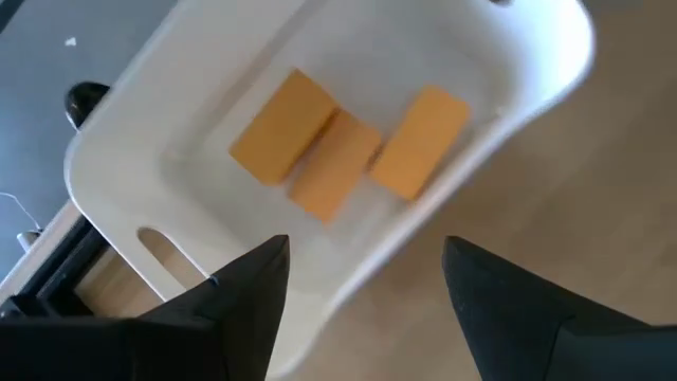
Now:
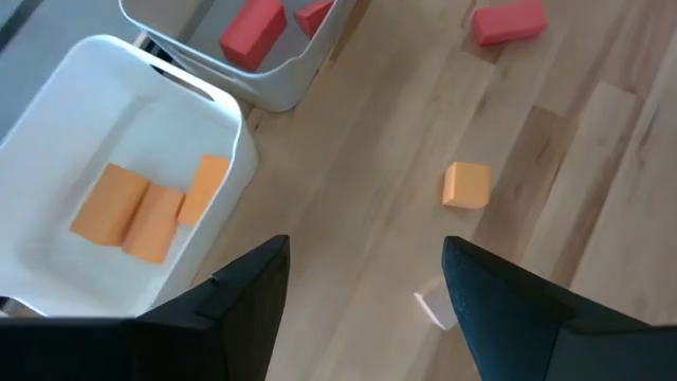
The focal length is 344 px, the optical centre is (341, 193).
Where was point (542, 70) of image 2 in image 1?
out of view
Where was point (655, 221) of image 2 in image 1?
out of view
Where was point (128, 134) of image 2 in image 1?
[312, 26]
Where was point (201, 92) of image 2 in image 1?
out of view
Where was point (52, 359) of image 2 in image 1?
on the gripper
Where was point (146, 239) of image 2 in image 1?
[320, 189]
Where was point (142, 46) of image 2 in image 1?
out of view
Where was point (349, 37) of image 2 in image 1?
out of view
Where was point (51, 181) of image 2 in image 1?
[212, 77]
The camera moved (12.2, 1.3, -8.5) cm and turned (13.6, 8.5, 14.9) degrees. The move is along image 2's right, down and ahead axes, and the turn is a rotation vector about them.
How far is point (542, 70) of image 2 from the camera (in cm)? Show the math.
In image 1: out of view, so can't triangulate
Depth ≈ 31.0 cm
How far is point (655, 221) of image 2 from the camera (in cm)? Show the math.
In image 1: out of view, so can't triangulate
Depth ≈ 28.0 cm
